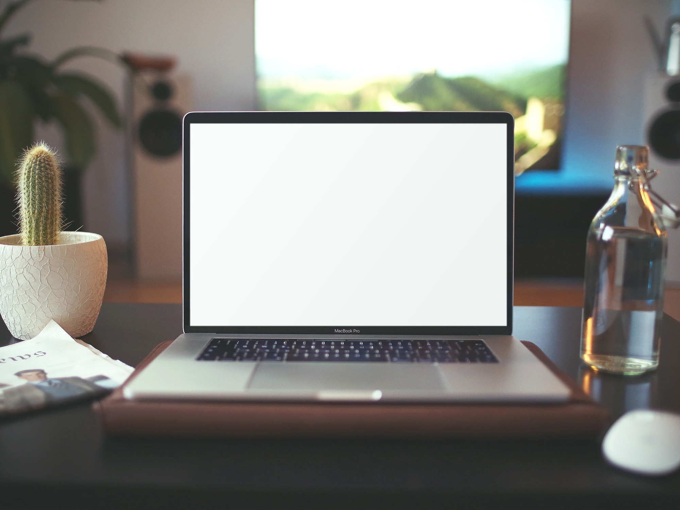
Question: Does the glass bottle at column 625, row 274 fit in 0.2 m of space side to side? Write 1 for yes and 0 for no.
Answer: 1

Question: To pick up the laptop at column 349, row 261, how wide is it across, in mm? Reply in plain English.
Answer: The laptop at column 349, row 261 measures 333 mm across.

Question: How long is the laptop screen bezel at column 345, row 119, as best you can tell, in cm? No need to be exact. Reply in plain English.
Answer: In the real world, the longest dimension of the laptop screen bezel at column 345, row 119 is about 34 cm.

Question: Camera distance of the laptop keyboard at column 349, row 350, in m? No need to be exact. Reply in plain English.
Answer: The camera is separated from the laptop keyboard at column 349, row 350 by 0.87 m.

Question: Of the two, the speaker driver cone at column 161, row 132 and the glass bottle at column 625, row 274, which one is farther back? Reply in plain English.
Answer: In terms of distance to the camera, between the speaker driver cone at column 161, row 132 and the glass bottle at column 625, row 274 the larger belongs to the speaker driver cone.

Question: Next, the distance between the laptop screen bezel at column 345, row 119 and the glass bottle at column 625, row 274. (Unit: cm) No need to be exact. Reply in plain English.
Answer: A straight line from the laptop screen bezel at column 345, row 119 to the glass bottle at column 625, row 274 would be 32 cm long.

